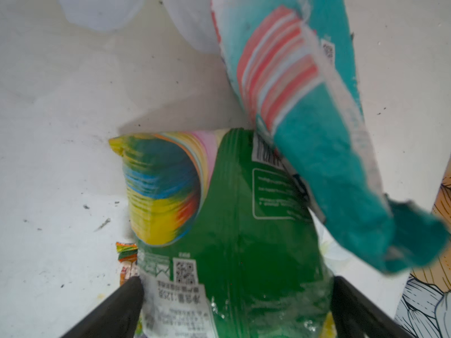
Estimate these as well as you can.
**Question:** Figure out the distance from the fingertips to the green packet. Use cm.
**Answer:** Around 2.6 centimeters.

